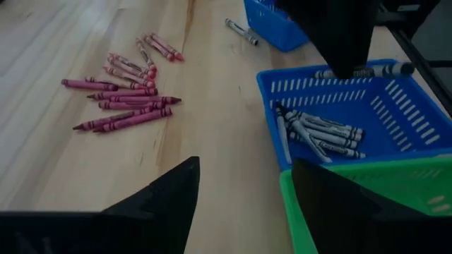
* **sideways offset of the silver-grey crayon at <349, 152> from fingertips:** 11.4 cm to the right
* **nearer jaws the green basket at <413, 180> vs the blue basket at <385, 106>:** the green basket
* **remaining stroke from fingertips to the silver-grey crayon at <349, 152>:** 11.4 cm
